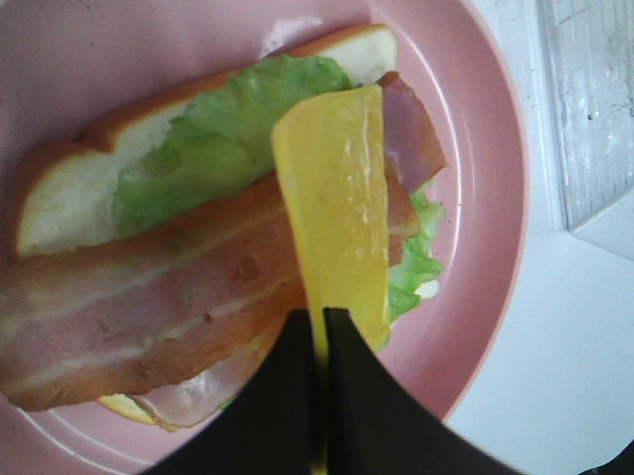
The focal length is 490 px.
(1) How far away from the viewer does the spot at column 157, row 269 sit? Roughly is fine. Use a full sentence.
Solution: The spot at column 157, row 269 sits 13 centimeters from the camera.
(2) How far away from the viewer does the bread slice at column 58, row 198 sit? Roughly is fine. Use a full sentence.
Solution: The bread slice at column 58, row 198 sits 12 centimeters from the camera.
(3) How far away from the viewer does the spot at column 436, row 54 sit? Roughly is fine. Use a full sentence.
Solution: The spot at column 436, row 54 sits 18 centimeters from the camera.
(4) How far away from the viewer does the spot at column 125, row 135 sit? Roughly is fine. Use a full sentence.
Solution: The spot at column 125, row 135 sits 13 centimeters from the camera.
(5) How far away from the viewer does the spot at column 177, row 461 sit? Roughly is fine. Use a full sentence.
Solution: The spot at column 177, row 461 sits 6 centimeters from the camera.
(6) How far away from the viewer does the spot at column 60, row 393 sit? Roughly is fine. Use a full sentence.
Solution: The spot at column 60, row 393 sits 13 centimeters from the camera.
